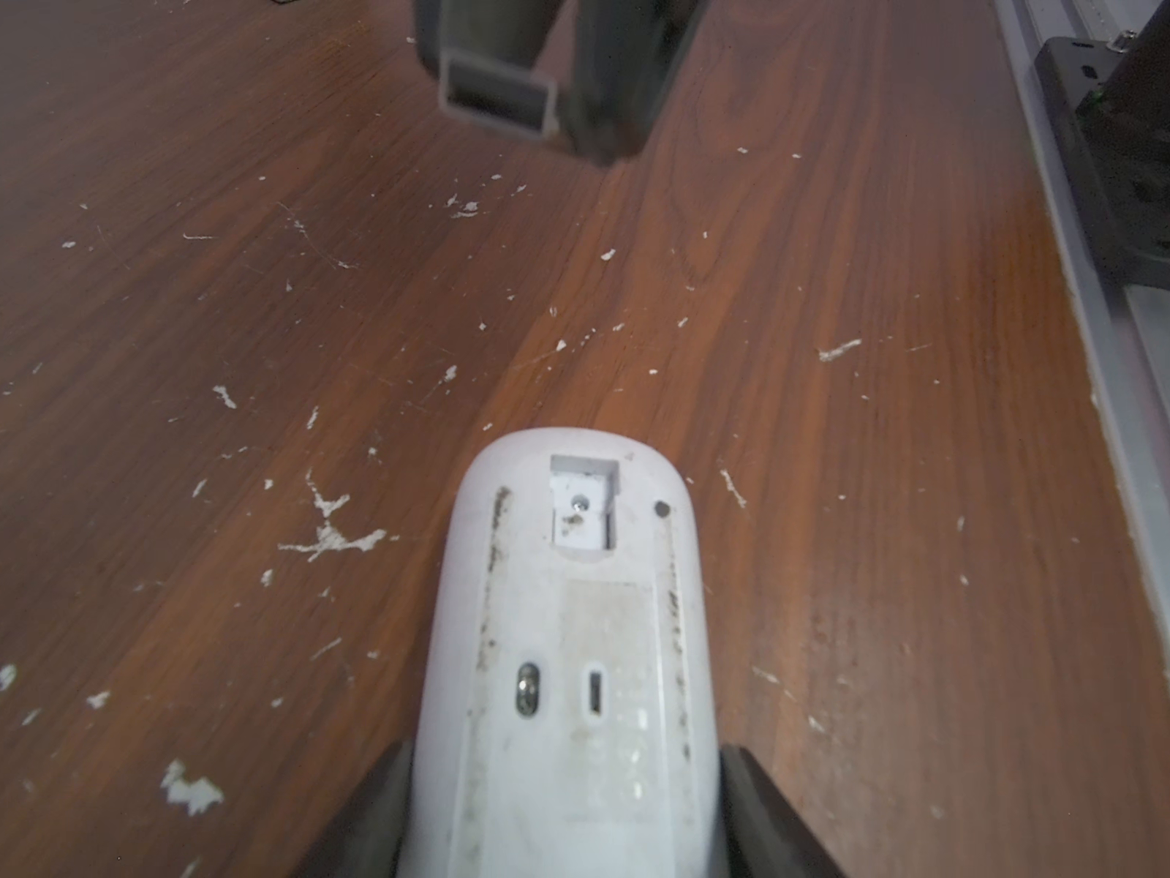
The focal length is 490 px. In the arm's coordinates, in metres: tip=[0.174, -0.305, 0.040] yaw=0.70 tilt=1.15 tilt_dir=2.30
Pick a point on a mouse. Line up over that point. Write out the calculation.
Mouse: at (566, 647)
Going straight down, the gripper lands at: (566, 750)
Offset right in the picture ~ 0.000 m
Offset up in the picture ~ 0.014 m
Picture right, in the arm's axes = (cos(yaw), sin(yaw)) = (cos(0.70), sin(0.70)) = (0.765, 0.644)
Picture up, in the arm's axes = (-sin(yaw), cos(yaw)) = (-0.644, 0.765)
Move = offset right * picture right + offset up * picture up = 0.000 * (0.765, 0.644) + 0.014 * (-0.644, 0.765) = (-0.009, 0.011) m
Goal = tip + move = (0.174, -0.305) + (-0.009, 0.011) = (0.165, -0.294) m
Distance to move = sqrt((-0.009)**2 + 0.011**2) = 0.014 m
Already lined up (within 0.02 m)? 0.014 < 0.02, so yes
